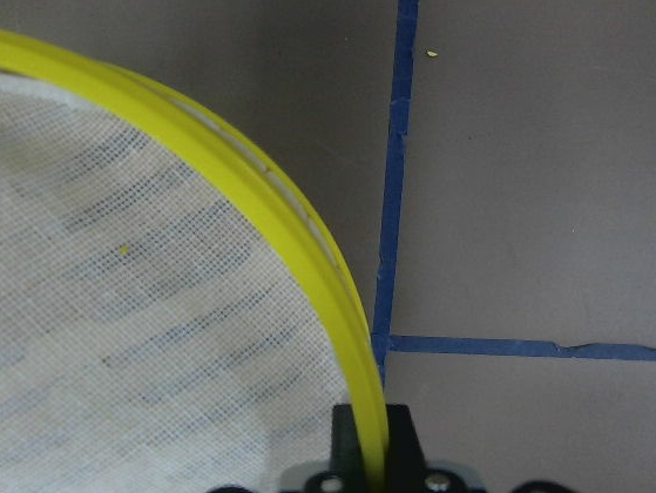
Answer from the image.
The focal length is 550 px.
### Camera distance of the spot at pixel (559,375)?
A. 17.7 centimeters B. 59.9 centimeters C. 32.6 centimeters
C.

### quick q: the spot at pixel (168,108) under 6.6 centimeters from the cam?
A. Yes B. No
B.

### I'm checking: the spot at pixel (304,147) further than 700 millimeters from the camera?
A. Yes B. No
B.

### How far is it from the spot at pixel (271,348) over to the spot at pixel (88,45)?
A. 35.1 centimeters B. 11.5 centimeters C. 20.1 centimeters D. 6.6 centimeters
C.

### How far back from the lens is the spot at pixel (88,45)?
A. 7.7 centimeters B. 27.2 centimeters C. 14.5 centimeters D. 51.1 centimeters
B.

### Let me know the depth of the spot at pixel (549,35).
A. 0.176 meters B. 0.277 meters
B.

